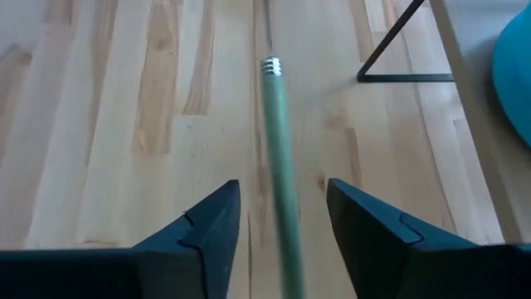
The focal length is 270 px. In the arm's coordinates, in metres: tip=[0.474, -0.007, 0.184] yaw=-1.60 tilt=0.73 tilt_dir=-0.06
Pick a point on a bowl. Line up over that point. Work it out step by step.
Bowl: pixel (517, 75)
Going straight down, the gripper lands at: (269, 229)
Offset right in the picture: about 0.138 m
Offset up in the picture: about 0.073 m
Picture right, in the arm's axes = (cos(yaw), sin(yaw)) = (cos(-1.60), sin(-1.60)) = (-0.029, -1.000)
Picture up, in the arm's axes = (-sin(yaw), cos(yaw)) = (1.000, -0.029)
Move = offset right * picture right + offset up * picture up = 0.138 * (-0.029, -1.000) + 0.073 * (1.000, -0.029) = (0.069, -0.140) m
Goal = tip + move = (0.474, -0.007) + (0.069, -0.140) = (0.543, -0.147) m
Length of the move = sqrt(0.069^2 + (-0.140)^2) = 0.156 m
Lined up before moving (within 0.02 m)? 0.156 >= 0.02, so no
